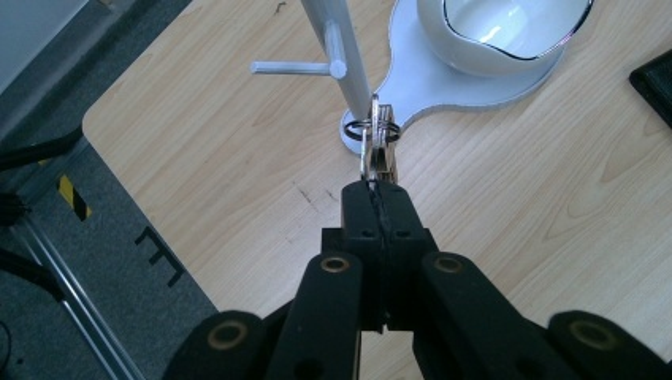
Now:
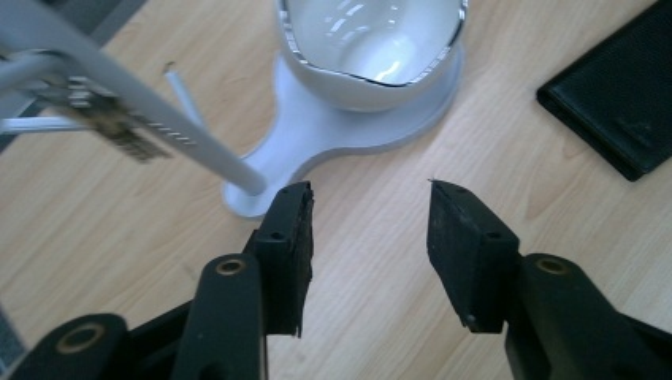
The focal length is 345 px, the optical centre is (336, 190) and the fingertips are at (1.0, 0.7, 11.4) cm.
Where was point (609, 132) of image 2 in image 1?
out of view
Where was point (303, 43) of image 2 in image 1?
[448, 6]
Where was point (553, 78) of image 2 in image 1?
[650, 62]
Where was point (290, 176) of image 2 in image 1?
[402, 124]
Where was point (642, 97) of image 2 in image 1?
out of view
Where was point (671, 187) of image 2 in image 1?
out of view
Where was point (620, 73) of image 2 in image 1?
out of view
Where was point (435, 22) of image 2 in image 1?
[554, 1]
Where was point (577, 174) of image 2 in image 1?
[652, 150]
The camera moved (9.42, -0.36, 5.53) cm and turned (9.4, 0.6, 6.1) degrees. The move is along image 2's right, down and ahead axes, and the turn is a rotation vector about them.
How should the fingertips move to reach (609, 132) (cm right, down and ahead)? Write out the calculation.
In image 1: out of view, so can't triangulate
Depth by eye ≈ 24.1 cm
Right of the camera ≈ 19.3 cm
Down from the camera ≈ -4.1 cm
From the fingertips = (right, down, depth) - fingertips = (19.3, -4.1, 24.1) - (1.0, 0.7, 11.4) = (18.3, -4.8, 12.7) cm
Is that point where the fingertips would close? no
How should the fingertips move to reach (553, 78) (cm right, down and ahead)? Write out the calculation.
In image 1: (650, 62)
Lens distortion: small
Corrected for the turn = (650, 62) rotated by (-9.4, -0.6, -6.1) degrees = (616, 94)
Disparity in x = 616 - 553 = 63 px
Pixels from centre = 616 - 336 = 280 px
Depth = (focal length × move right - pixels from centre × move ahead) / disparity = (345 × 9.42 - 280 × 5.53) / 63 = (3249.9 - 1548.4) / 63 = 1701.5 / 63 = 27.0 cm
Right of the camera ≈ 17.2 cm
Down from the camera ≈ -8.9 cm
From the fingertips = (right, down, depth) - fingertips = (17.2, -8.9, 27.0) - (1.0, 0.7, 11.4) = (16.2, -9.6, 15.6) cm
Is that point where the fingertips would close? no
